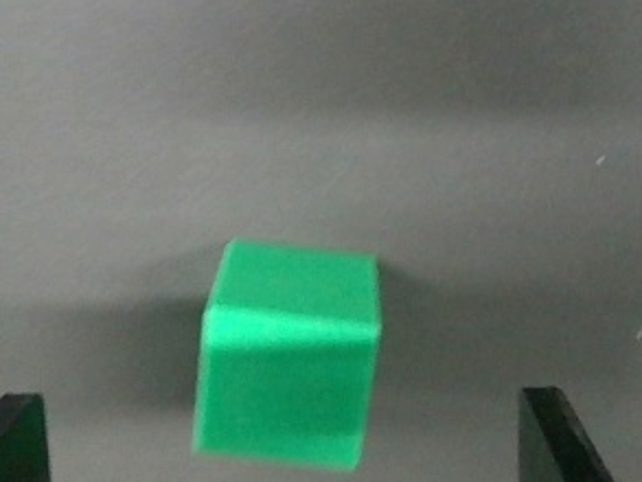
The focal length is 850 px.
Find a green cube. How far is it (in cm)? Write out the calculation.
Pixel: (288, 353)
Opposite edges: (273, 460), (301, 249)
Span in the image = √((301 - 273)² + (460 - 249)²) = 213 px
True span ≈ 4.5 cm
Distance from the camera = focal length × true span / span in the image = 850 × 4.5 / 213 = 18.0 cm
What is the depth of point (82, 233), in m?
0.20
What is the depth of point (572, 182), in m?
0.19
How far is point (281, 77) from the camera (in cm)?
18.8
